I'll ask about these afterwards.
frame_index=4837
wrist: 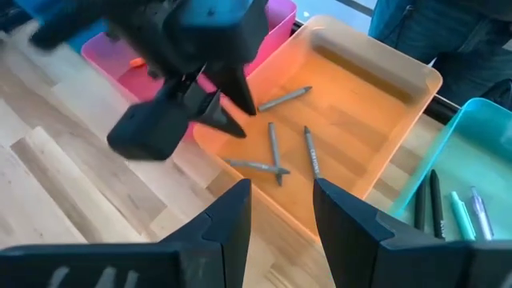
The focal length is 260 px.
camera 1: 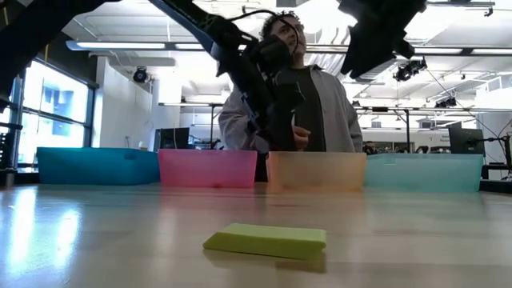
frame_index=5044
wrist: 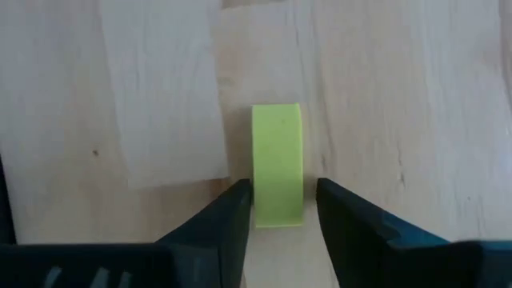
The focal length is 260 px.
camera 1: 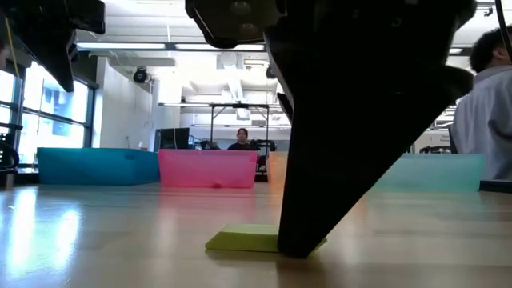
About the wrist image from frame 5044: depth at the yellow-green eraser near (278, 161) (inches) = 3.6
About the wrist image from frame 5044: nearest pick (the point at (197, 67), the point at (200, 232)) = point at (200, 232)
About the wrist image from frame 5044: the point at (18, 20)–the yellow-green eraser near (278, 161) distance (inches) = 4.5
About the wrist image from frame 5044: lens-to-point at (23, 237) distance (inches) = 4.1
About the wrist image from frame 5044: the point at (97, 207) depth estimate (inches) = 4.1
